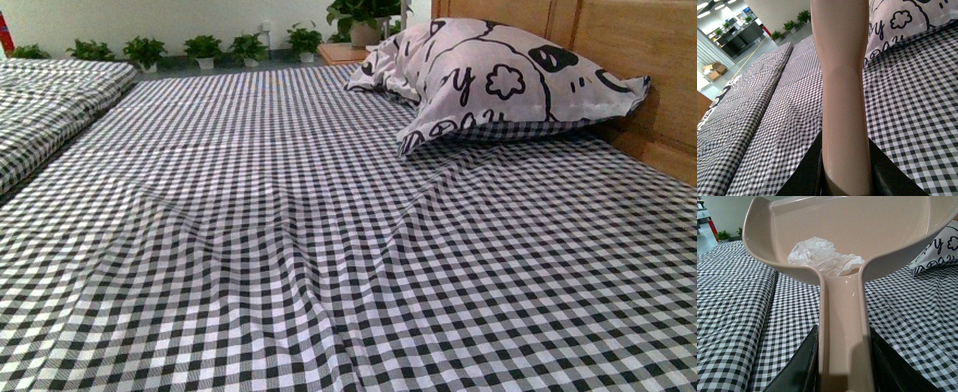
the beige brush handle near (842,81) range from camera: 86 mm
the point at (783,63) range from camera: 1320 mm
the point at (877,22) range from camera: 605 mm
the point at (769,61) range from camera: 1423 mm
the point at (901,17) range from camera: 562 mm
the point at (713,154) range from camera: 809 mm
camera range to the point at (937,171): 323 mm
